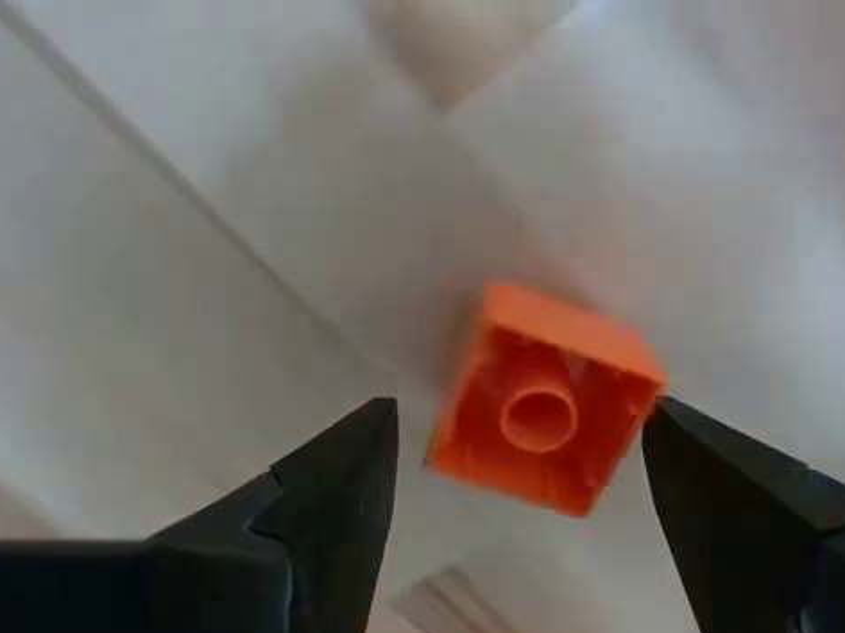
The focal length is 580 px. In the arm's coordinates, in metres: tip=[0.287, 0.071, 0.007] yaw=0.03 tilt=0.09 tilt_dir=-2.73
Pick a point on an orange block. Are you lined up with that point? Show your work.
Orange block: pixel (559, 383)
Where the gripper would land: (516, 425)
Offset right in the picture ≈ 0.006 m
Offset up in the picture ≈ 0.014 m
Picture right, in the arm's axes = (cos(yaw), sin(yaw)) = (cos(0.03), sin(0.03)) = (1.000, 0.030)
Picture up, in the arm's axes = (-sin(yaw), cos(yaw)) = (-0.030, 1.000)
Move = offset right · picture right + offset up · picture up = 0.006 · (1.000, 0.030) + 0.014 · (-0.030, 1.000) = (0.006, 0.014) m
Target = tip + move = (0.287, 0.071) + (0.006, 0.014) = (0.293, 0.085) m
Distance to move = √(0.006² + 0.014²) = 0.015 m
Lined up (within 0.02 m)? 0.015 < 0.02, so yes
